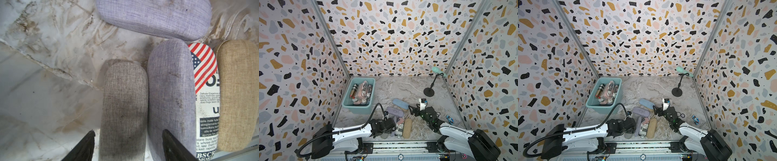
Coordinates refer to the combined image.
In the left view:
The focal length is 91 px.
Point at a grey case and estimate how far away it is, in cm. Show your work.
Location: (124, 104)
Opposite edges: (102, 110), (147, 114)
Size in the image = sqrt((147 - 102)^2 + (114 - 110)^2) = 45 px
Actual size: about 5.5 cm
Depth = focal length * actual size / size in the image = 91 * 5.5 / 45 = 11.1 cm
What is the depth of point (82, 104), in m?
0.135
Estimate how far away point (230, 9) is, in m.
0.160
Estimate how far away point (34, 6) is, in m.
0.126
